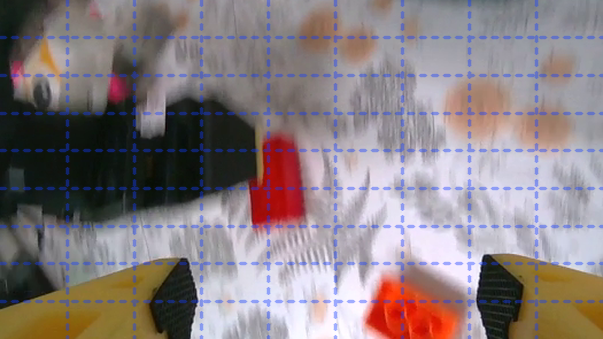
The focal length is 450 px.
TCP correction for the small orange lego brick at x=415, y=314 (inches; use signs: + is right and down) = 1.8, 5.5
